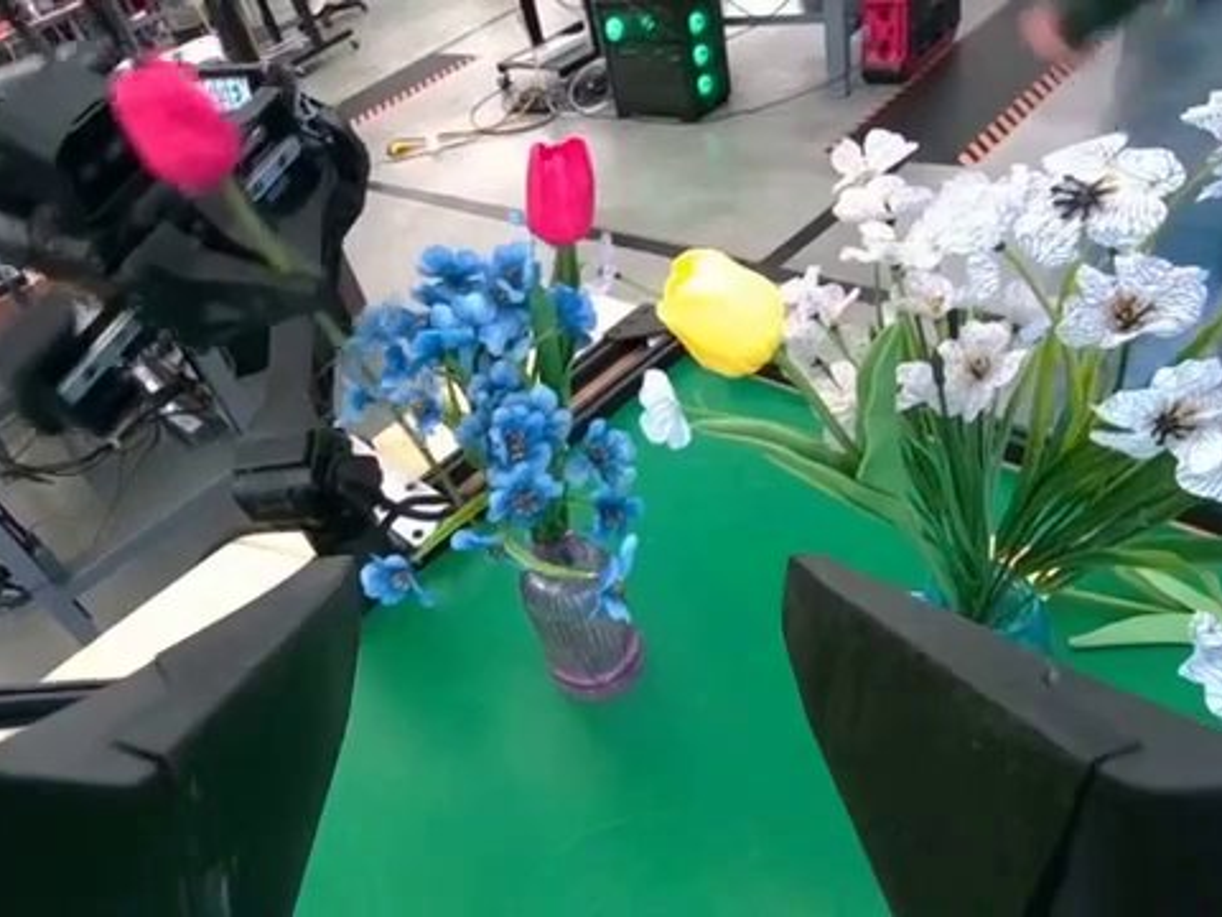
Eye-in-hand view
### The purple vase at (591,645) stays where it is. Does the blue vase at (1027,615) need to be moved left or right to reach it?
(a) left (b) right
a

### the move from the yellow tulip at (721,309) to the red tulip at (179,131) in camera left/right, up/down, forward/back?
(a) 7.5 inches to the right; 2.6 inches up; 0.6 inches forward (b) 7.5 inches to the right; 2.6 inches down; 0.6 inches forward (c) 7.5 inches to the left; 2.6 inches down; 0.6 inches forward (d) 7.5 inches to the left; 2.6 inches up; 0.6 inches forward
d

### Based on the image, is the yellow tulip at (721,309) more than 0.85 inches across?
(a) No (b) Yes
b

